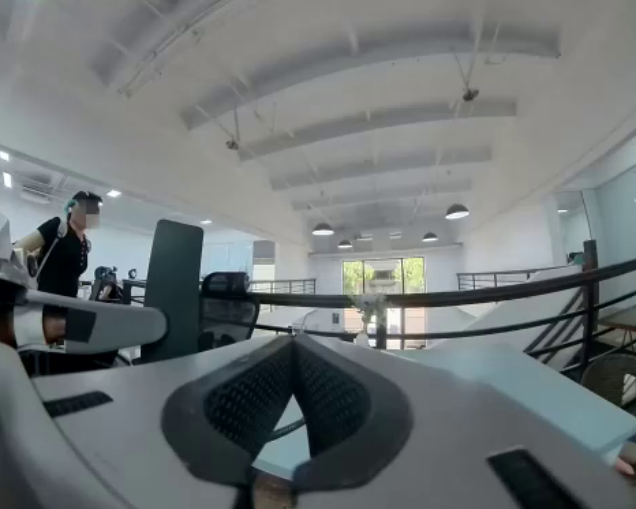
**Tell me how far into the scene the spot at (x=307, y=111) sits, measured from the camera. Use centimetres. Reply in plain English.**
The range from the camera to the spot at (x=307, y=111) is 298 cm.

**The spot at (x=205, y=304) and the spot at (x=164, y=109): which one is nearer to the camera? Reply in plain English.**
Of the spot at (x=205, y=304) and the spot at (x=164, y=109), the camera is closer to the spot at (x=205, y=304).

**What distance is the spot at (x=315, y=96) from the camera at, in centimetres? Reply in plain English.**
The spot at (x=315, y=96) lies at roughly 264 cm from the camera.

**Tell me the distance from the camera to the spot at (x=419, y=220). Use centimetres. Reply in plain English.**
The camera is separated from the spot at (x=419, y=220) by 676 cm.

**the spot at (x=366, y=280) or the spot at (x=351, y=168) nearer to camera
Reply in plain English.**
From the camera's viewpoint, the closer of the spot at (x=366, y=280) and the spot at (x=351, y=168) is the spot at (x=351, y=168).

